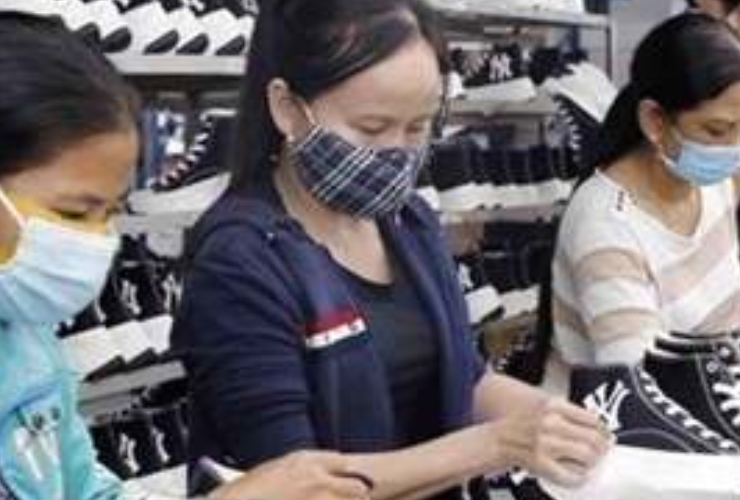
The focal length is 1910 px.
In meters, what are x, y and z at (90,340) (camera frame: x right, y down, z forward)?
(-0.66, 0.21, 4.52)

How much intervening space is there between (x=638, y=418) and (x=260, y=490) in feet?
2.47

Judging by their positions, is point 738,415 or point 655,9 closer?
point 738,415

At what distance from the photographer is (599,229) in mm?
3141

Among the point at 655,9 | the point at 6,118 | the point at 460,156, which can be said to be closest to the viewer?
the point at 6,118

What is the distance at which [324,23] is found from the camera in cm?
241

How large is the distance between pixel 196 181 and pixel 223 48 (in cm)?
35

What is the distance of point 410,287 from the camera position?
2580 mm

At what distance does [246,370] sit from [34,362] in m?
0.48

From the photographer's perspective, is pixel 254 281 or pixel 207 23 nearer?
pixel 254 281

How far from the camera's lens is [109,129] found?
178 cm

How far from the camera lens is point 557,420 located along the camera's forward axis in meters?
2.17

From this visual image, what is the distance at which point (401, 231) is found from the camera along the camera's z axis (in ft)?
8.55

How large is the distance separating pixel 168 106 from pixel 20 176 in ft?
15.4

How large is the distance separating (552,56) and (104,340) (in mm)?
3273

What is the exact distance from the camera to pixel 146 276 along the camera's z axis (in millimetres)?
4863

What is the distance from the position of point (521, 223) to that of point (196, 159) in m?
2.17

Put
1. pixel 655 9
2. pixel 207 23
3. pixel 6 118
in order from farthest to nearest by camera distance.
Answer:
pixel 655 9
pixel 207 23
pixel 6 118

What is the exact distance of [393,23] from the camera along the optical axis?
2.41m

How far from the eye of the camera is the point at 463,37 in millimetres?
7538

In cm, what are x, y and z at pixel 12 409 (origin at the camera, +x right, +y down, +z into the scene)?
(-34, 15, 184)

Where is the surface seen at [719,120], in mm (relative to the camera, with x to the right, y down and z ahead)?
(584, -216, 3194)

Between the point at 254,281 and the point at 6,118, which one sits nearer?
the point at 6,118
